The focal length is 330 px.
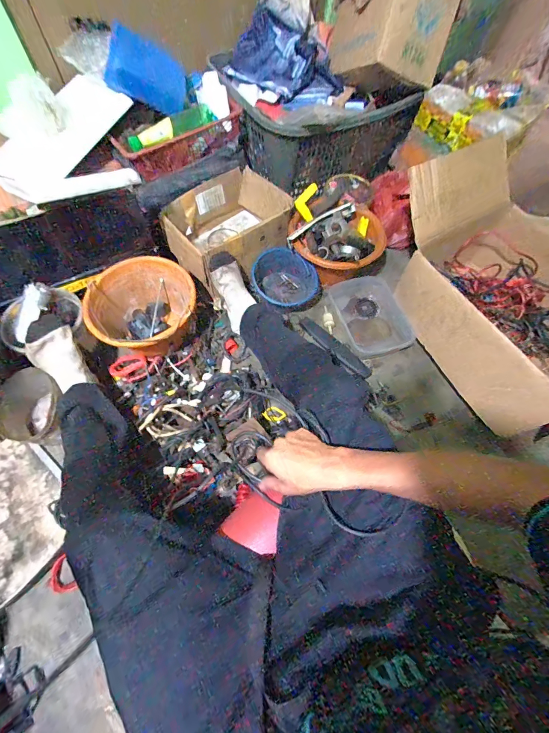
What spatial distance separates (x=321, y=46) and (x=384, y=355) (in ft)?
2.926

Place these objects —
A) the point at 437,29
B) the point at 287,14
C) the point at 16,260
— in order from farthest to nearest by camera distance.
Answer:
the point at 287,14 > the point at 437,29 > the point at 16,260

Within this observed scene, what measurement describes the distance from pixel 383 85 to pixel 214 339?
0.822 m

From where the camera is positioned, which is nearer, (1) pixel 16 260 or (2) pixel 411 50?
(1) pixel 16 260

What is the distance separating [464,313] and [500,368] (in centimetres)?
14.7

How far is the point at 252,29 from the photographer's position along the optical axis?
95.5 cm

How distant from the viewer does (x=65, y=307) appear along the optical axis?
2.622 feet

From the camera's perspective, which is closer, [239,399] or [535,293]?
[239,399]

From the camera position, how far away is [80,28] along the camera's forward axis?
2.476ft

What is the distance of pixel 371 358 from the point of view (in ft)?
2.939

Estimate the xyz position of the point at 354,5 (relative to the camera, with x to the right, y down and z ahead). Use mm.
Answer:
(205, -926, 864)

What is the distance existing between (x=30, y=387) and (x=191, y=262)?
50.0 centimetres

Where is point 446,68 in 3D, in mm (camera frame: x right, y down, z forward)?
(507, -876, 989)

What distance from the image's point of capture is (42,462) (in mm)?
773

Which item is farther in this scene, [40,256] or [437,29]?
[437,29]

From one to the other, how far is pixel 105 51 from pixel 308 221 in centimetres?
57.6

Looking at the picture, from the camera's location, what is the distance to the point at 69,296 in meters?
0.801

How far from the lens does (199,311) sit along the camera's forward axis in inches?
36.19

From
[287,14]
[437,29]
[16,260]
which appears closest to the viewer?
[16,260]

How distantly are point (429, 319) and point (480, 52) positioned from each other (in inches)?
32.75

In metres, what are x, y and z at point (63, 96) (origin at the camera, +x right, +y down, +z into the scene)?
(-0.470, -0.602, 0.751)

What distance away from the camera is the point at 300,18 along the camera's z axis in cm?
92.8

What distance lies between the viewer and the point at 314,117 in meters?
0.856
